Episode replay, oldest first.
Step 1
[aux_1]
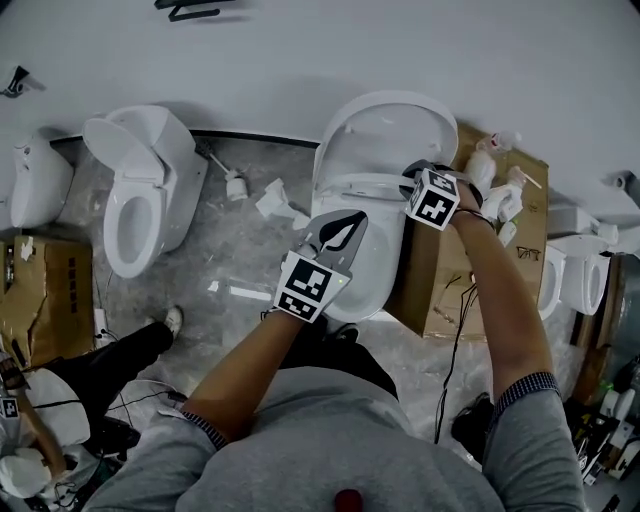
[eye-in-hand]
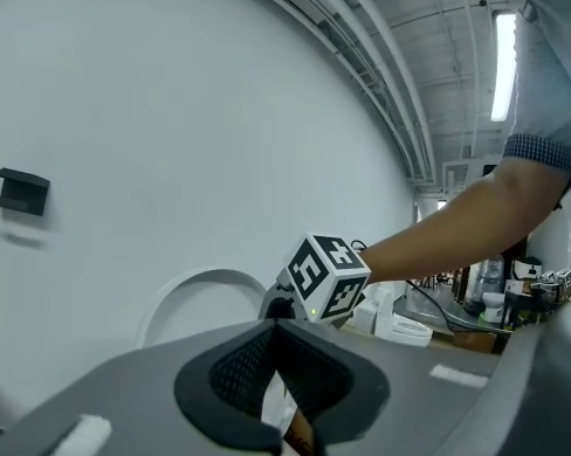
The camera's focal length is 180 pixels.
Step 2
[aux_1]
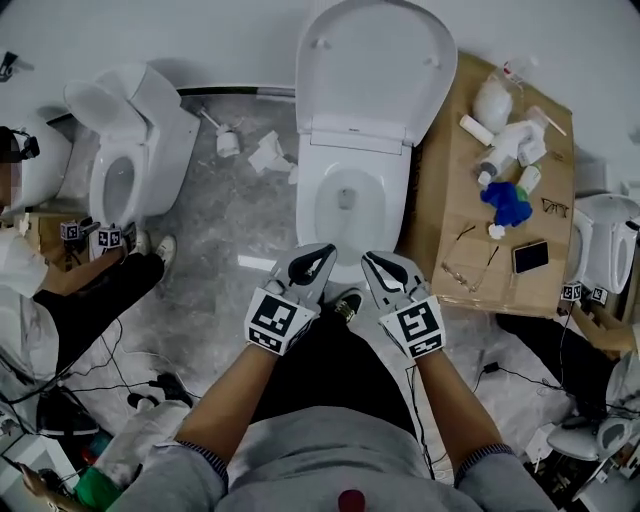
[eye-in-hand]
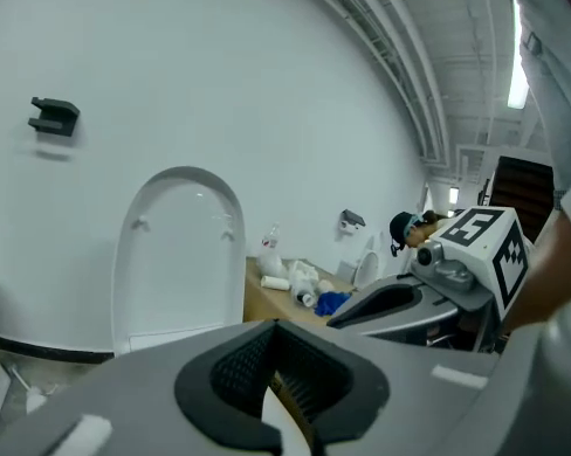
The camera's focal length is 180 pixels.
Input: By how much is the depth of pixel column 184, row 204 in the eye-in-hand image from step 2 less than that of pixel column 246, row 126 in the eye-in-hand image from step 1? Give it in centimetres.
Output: 20.2
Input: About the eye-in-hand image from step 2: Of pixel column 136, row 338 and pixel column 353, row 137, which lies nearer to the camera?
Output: pixel column 136, row 338
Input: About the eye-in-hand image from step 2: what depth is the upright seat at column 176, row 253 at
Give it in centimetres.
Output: 43.7
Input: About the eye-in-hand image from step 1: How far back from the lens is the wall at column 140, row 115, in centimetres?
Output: 38.8
